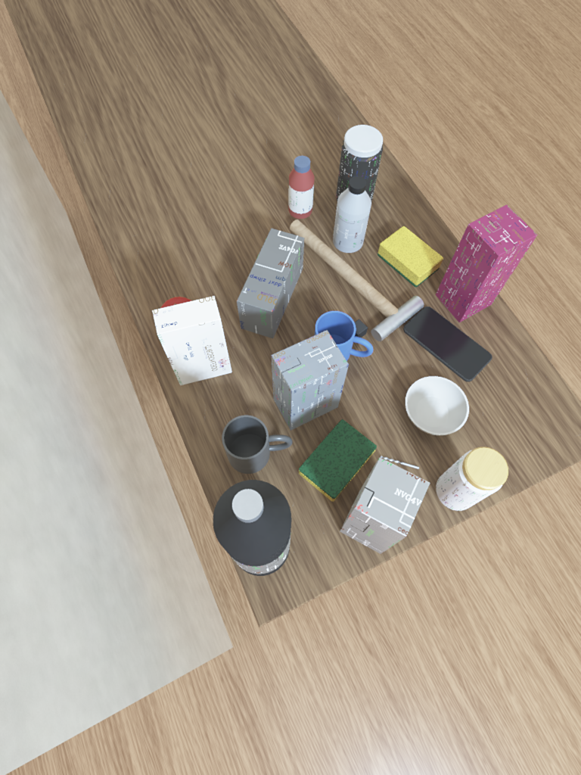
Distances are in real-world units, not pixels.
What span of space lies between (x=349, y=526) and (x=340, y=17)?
9.551ft

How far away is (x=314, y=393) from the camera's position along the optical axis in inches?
30.06

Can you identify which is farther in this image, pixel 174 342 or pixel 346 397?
pixel 346 397

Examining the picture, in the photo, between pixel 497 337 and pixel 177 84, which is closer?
pixel 497 337

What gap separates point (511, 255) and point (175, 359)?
553 millimetres

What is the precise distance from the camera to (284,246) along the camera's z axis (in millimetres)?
907

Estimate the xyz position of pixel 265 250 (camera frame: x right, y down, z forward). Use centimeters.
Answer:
(-4.5, -24.1, 90.4)

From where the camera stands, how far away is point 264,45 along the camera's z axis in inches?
50.20

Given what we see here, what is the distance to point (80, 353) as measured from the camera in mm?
1050

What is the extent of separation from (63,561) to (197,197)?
2.661 feet

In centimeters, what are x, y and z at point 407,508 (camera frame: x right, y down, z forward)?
(14.3, 14.8, 62.9)

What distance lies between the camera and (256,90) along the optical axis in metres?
1.208

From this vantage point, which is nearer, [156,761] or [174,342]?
[174,342]

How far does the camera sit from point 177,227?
1.038 meters

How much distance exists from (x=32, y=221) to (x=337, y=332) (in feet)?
2.493

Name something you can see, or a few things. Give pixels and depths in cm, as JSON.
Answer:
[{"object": "box", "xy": [308, 379], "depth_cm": 72.0}]

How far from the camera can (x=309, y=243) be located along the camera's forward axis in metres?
1.001

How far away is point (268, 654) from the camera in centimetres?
147.6
